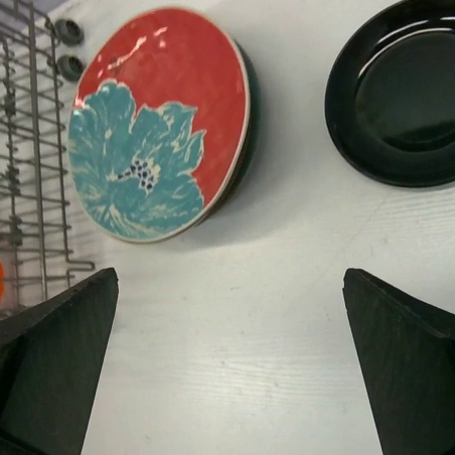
Is the left half of the image free of the teal flower at (133, 159)?
Answer: No.
Which side of centre, right or left, is the only one the teal flower at (133, 159) is present in?
Answer: Left.
